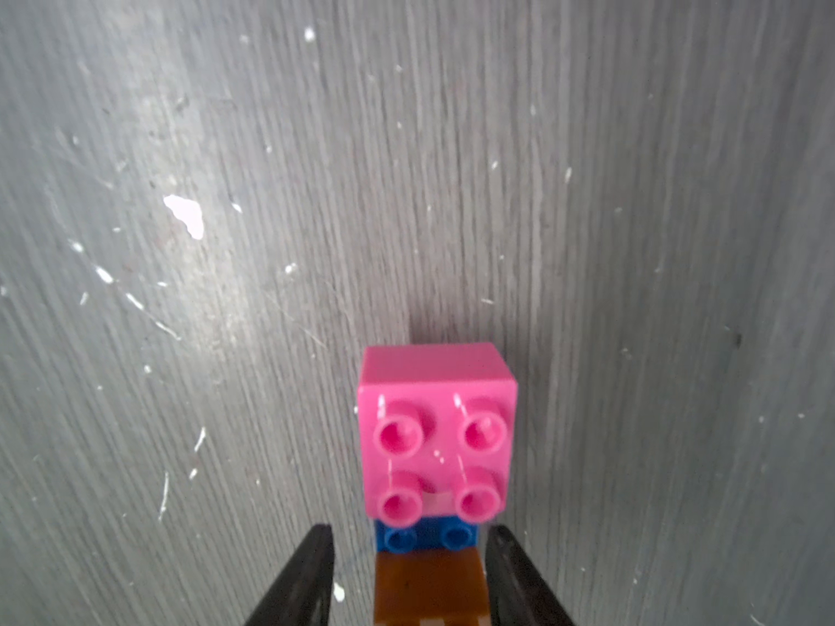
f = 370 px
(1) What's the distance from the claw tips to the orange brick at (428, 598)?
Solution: ~11mm
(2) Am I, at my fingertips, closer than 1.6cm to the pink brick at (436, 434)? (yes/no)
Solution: No
